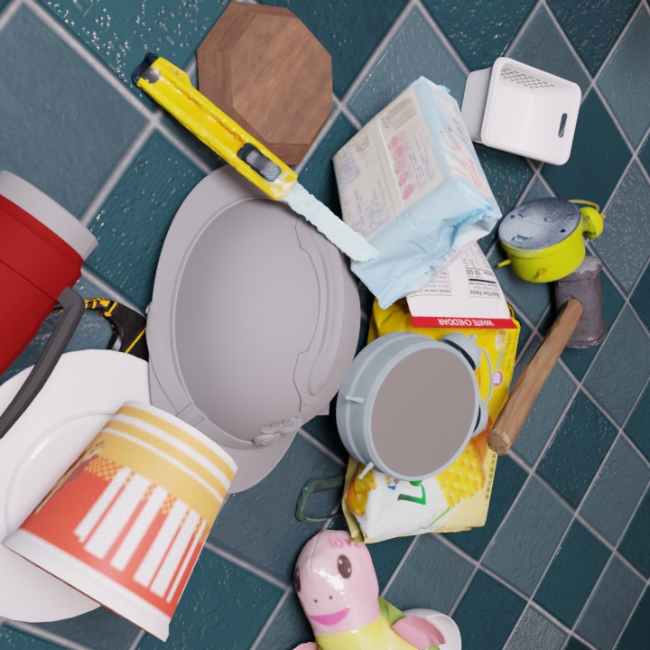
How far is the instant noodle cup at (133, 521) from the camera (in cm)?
56.4
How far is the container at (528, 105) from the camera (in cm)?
81.1
